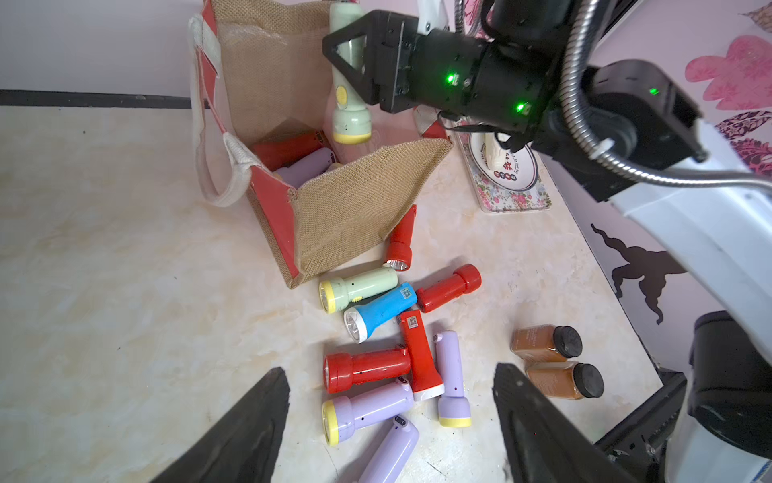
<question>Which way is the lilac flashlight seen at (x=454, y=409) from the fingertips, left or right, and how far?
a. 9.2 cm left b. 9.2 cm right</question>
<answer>b.</answer>
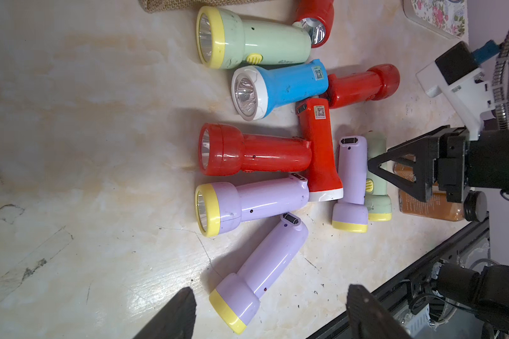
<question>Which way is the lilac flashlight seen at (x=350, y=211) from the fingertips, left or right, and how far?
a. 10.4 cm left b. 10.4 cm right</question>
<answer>b.</answer>
